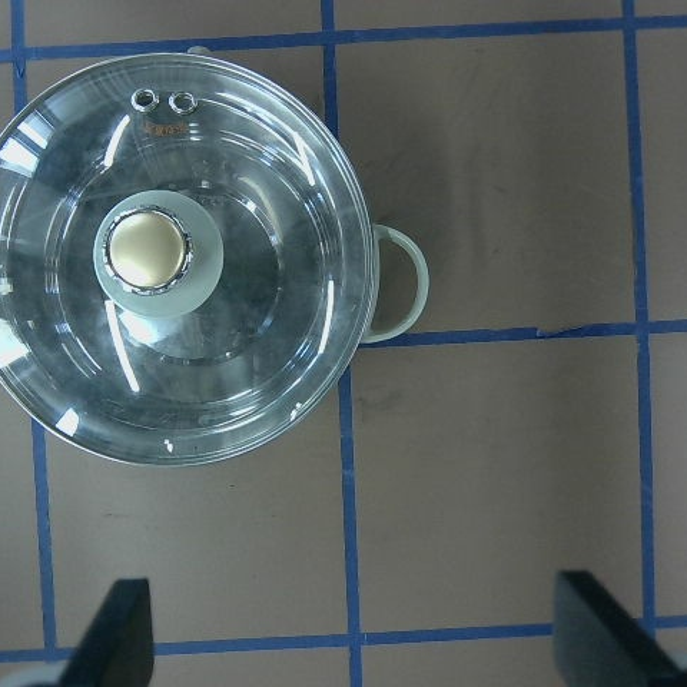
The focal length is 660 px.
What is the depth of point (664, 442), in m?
0.52
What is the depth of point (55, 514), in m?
0.53
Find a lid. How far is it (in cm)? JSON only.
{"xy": [172, 256], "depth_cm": 32.4}
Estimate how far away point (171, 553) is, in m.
0.53
